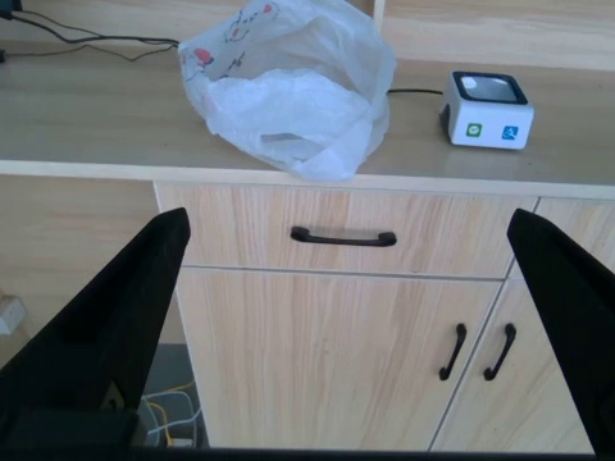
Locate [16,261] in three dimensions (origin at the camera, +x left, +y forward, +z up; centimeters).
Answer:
(83.0, 124.4, -9.1)

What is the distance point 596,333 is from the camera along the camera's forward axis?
0.289 feet

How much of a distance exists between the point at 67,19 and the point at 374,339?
83.3 cm

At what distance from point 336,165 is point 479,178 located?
171mm

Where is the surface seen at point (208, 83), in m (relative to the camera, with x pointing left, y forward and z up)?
(0.096, 0.428, 0.145)

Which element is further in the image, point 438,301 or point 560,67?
point 560,67

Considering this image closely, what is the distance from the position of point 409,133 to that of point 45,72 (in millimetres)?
618

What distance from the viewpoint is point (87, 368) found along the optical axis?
0.076 m

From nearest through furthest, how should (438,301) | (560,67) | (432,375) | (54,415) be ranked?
1. (54,415)
2. (438,301)
3. (432,375)
4. (560,67)

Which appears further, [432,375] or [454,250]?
[432,375]

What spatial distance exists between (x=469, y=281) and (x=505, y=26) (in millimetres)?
553

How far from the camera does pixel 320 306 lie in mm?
608

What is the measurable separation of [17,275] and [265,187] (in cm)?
115.0

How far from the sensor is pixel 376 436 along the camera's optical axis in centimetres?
81.4

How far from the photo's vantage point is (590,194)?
18.80 inches

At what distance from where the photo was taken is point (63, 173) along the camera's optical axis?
0.486 meters

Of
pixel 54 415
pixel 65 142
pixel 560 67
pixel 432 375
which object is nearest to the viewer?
pixel 54 415

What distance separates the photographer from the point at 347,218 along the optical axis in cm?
51.4

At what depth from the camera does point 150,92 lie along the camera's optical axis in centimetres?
67.2

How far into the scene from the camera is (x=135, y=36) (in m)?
0.856

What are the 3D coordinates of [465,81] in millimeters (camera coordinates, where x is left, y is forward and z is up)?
(-213, 560, 198)

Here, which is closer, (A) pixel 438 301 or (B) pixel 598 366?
(B) pixel 598 366

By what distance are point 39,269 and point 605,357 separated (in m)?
1.458
